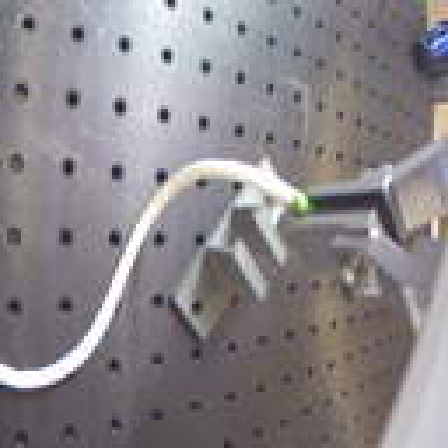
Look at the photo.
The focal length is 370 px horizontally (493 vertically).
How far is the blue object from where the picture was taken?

342 millimeters

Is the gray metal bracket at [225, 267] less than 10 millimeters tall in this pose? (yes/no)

no

